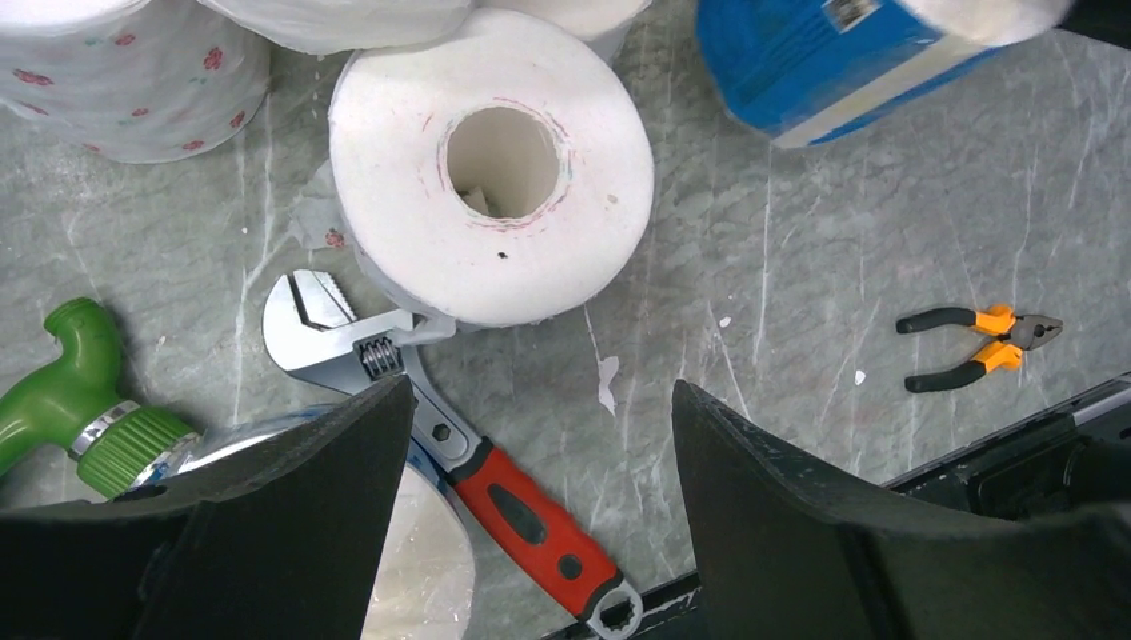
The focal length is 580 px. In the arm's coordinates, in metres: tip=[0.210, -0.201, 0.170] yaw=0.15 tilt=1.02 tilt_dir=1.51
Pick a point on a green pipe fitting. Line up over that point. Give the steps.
Green pipe fitting: at (64, 410)
Where the gripper would land: (452, 384)
Offset right in the picture ~ -0.158 m
Offset up in the picture ~ -0.012 m
Picture right, in the arm's axes = (cos(yaw), sin(yaw)) = (cos(0.15), sin(0.15)) = (0.989, 0.149)
Picture up, in the arm's axes = (-sin(yaw), cos(yaw)) = (-0.149, 0.989)
Move = offset right * picture right + offset up * picture up = -0.158 * (0.989, 0.149) + (-0.012) * (-0.149, 0.989) = (-0.154, -0.035) m
New position = tip + move = (0.210, -0.201) + (-0.154, -0.035) = (0.056, -0.236) m
Length of the move = sqrt((-0.154)**2 + (-0.035)**2) = 0.158 m
Lined up to begin with (within 0.02 m)? 0.158 >= 0.02, so no
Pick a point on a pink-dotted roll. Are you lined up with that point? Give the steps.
Pink-dotted roll: at (135, 74)
Where the gripper would land: (452, 384)
Offset right in the picture ~ -0.122 m
Offset up in the picture ~ 0.104 m
Picture right, in the arm's axes = (cos(yaw), sin(yaw)) = (cos(0.15), sin(0.15)) = (0.989, 0.149)
Picture up, in the arm's axes = (-sin(yaw), cos(yaw)) = (-0.149, 0.989)
Move = offset right * picture right + offset up * picture up = -0.122 * (0.989, 0.149) + 0.104 * (-0.149, 0.989) = (-0.136, 0.085) m
New position = tip + move = (0.210, -0.201) + (-0.136, 0.085) = (0.074, -0.116) m
Length of the move = sqrt((-0.136)**2 + 0.085**2) = 0.160 m
Lined up (within 0.02 m)? 0.160 >= 0.02, so no
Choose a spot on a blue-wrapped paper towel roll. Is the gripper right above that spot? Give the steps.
Blue-wrapped paper towel roll: at (818, 63)
Where the gripper would land: (452, 384)
Offset right in the picture ~ 0.122 m
Offset up in the picture ~ 0.128 m
Picture right, in the arm's axes = (cos(yaw), sin(yaw)) = (cos(0.15), sin(0.15)) = (0.989, 0.149)
Picture up, in the arm's axes = (-sin(yaw), cos(yaw)) = (-0.149, 0.989)
Move = offset right * picture right + offset up * picture up = 0.122 * (0.989, 0.149) + 0.128 * (-0.149, 0.989) = (0.102, 0.145) m
New position = tip + move = (0.210, -0.201) + (0.102, 0.145) = (0.312, -0.056) m
Length of the move = sqrt(0.102**2 + 0.145**2) = 0.177 m
Lined up (within 0.02 m)? 0.177 >= 0.02, so no
